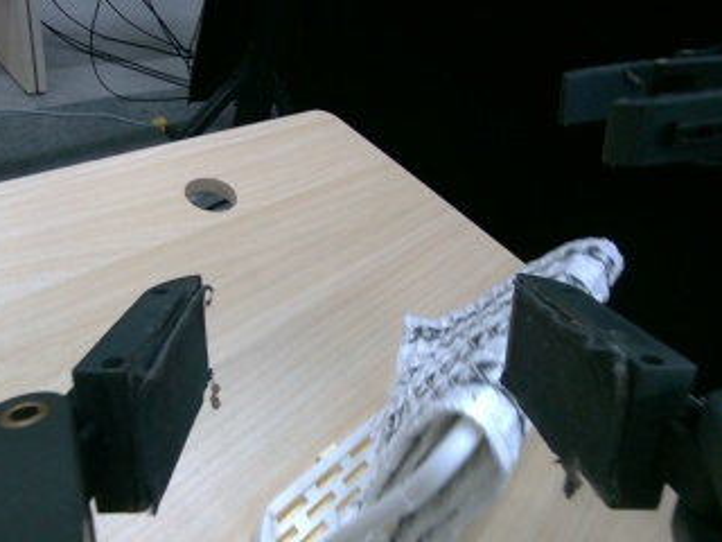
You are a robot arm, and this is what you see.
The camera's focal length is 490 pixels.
Of the spot at x=355, y=95 and the pale wood tabletop at x=46, y=281, the one in front from the camera's view is the pale wood tabletop at x=46, y=281.
By my estimate, the white basket at x=321, y=497 is 11.4 inches from the camera.
Of the patterned cloth at x=472, y=339 and the spot at x=287, y=371, nearest the camera position is the patterned cloth at x=472, y=339.
